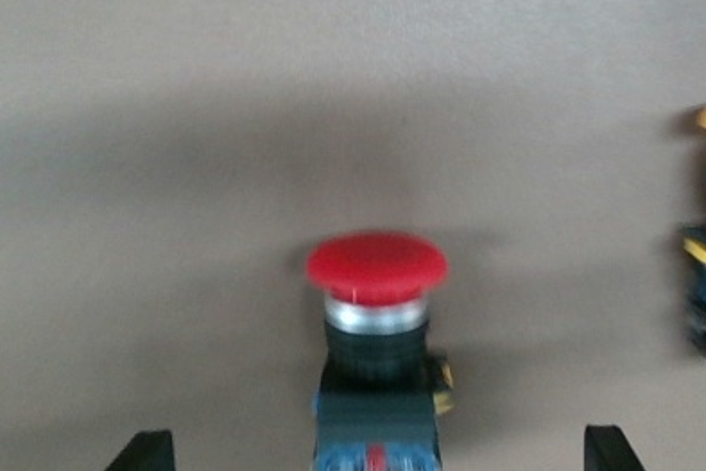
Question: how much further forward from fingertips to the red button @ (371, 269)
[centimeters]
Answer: 2.2 cm

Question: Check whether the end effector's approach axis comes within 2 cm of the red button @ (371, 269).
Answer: nope

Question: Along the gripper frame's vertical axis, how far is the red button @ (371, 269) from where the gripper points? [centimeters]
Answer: 3.6 cm up

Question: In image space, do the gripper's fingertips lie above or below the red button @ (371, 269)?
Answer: below

